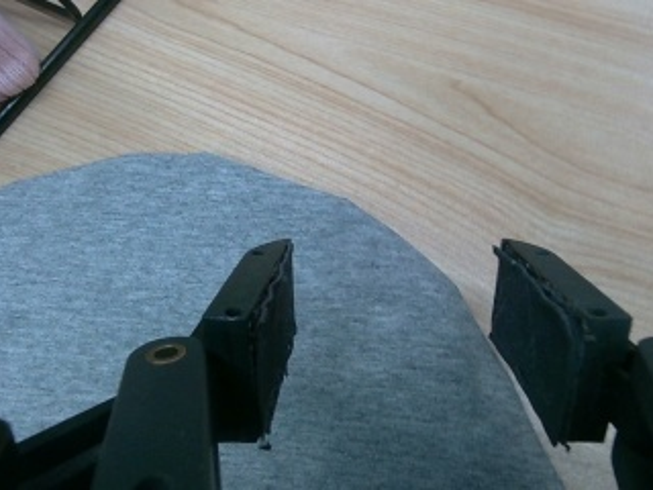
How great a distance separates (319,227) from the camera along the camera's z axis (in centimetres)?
13.0

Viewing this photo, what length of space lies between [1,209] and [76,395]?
6.6 cm

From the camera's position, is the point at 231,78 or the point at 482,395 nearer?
the point at 482,395

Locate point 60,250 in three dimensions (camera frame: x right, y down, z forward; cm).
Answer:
(-8.1, 0.2, 14.1)

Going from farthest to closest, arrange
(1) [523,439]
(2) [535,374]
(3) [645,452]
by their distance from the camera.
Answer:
(1) [523,439]
(2) [535,374]
(3) [645,452]

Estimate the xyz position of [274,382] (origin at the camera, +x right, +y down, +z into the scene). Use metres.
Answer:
(-0.009, 0.025, 0.081)

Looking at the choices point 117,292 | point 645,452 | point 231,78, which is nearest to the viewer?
point 645,452

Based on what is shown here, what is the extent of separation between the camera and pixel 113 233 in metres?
0.14

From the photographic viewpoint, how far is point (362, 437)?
0.11 meters

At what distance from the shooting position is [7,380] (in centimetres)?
13.1

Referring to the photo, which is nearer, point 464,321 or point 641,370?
point 641,370

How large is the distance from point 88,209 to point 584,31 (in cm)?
17.6

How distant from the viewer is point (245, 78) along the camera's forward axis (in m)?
0.16

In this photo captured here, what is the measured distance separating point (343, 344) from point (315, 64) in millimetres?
99

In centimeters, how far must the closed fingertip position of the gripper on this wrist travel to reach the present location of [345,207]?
2.8

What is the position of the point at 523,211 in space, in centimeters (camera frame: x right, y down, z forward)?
(6.0, -1.0, 13.2)

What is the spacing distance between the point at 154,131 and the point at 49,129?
0.04 meters

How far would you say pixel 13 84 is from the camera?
0.526ft

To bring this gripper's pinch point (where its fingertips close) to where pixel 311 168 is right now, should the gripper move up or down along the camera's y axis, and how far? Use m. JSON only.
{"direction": "up", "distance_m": 0.031}

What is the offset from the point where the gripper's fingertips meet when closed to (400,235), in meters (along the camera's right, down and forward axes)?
(0.006, -0.009, 0.022)

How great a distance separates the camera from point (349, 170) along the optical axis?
143mm

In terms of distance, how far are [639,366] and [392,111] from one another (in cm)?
11.0

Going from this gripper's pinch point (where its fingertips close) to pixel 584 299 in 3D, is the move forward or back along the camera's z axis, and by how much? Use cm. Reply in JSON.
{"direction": "back", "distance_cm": 4.3}

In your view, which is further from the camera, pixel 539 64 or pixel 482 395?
pixel 539 64

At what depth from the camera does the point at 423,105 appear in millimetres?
147

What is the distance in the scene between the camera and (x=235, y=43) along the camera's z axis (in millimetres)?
165

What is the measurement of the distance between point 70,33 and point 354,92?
0.11 meters
